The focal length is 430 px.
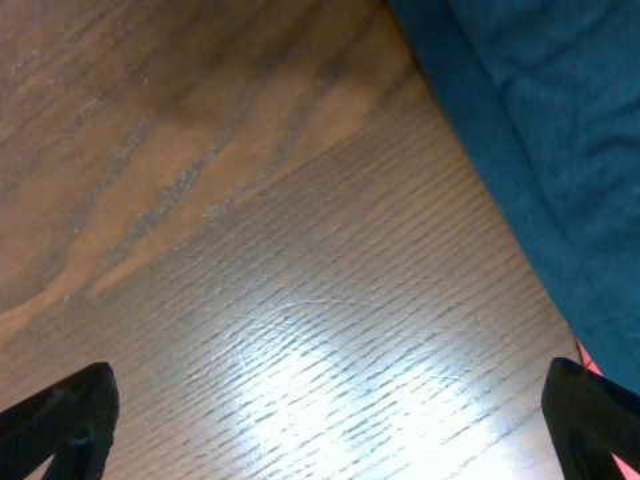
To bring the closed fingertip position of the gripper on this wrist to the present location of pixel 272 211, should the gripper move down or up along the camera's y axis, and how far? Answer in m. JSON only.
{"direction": "up", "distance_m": 0.046}

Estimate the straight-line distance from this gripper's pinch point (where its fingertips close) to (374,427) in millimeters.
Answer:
121

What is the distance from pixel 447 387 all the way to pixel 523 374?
1.37 inches

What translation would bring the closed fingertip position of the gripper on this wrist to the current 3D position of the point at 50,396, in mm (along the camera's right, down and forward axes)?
(-49, -7, -18)

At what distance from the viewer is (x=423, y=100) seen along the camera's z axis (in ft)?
0.560

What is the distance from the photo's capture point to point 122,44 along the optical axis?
0.556 feet

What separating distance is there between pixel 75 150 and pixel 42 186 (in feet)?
0.071

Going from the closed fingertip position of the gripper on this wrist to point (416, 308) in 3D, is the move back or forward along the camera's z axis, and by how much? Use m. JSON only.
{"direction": "forward", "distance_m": 0.094}

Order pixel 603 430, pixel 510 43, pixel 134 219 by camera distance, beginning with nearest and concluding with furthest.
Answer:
pixel 603 430
pixel 510 43
pixel 134 219

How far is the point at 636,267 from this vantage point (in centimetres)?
16.7

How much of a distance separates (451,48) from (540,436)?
0.582 ft

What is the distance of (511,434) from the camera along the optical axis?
20.0 cm

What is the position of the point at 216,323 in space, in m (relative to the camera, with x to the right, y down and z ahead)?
(-0.046, 0.037, 0.192)

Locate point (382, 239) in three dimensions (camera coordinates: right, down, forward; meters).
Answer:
(0.026, 0.000, 0.183)

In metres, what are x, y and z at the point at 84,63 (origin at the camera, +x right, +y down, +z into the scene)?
(-0.093, -0.070, 0.171)

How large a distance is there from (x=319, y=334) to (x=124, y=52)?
140mm

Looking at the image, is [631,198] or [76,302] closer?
[631,198]

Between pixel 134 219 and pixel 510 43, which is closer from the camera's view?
pixel 510 43

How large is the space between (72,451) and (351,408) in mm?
136

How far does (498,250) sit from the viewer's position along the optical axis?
18.2 centimetres

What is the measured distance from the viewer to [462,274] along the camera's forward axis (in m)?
0.185

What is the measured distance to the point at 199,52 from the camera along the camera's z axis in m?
0.169

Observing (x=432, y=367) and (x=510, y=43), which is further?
(x=432, y=367)

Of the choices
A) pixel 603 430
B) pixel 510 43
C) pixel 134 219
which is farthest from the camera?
pixel 134 219

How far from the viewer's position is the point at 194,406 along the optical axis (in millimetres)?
201

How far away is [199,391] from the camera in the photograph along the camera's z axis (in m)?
0.199

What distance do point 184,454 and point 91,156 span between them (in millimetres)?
142
